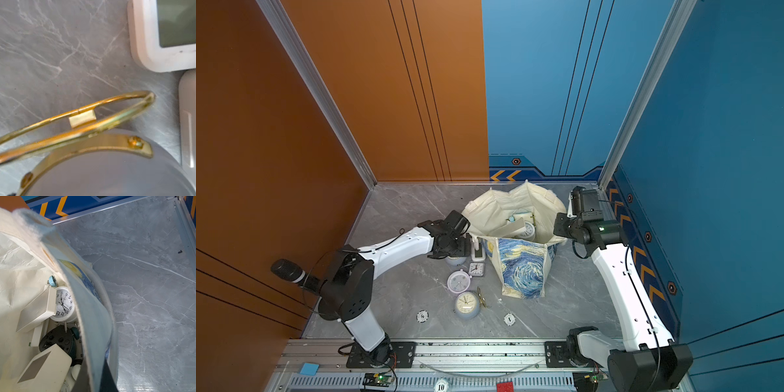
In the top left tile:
Give the 3D distance separating the spot at (0,12) and the spot at (183,95). A rough figure will do. Approximately 137 mm.
how far is the spot at (133,67) from the spot at (47,7) in real life
A rough figure will do. Approximately 71 mm.
What's the distance to the spot at (27,94) from the camera position? A rough figure will do. Approximately 145 mm.
does the spot at (0,12) exceed 300 mm in distance from the camera No.
what is distance between the spot at (27,194) and the spot at (27,94)
A rough figure will do. Approximately 79 mm.
The spot at (133,67) — depth? A rough figure will do. Approximately 141 mm.
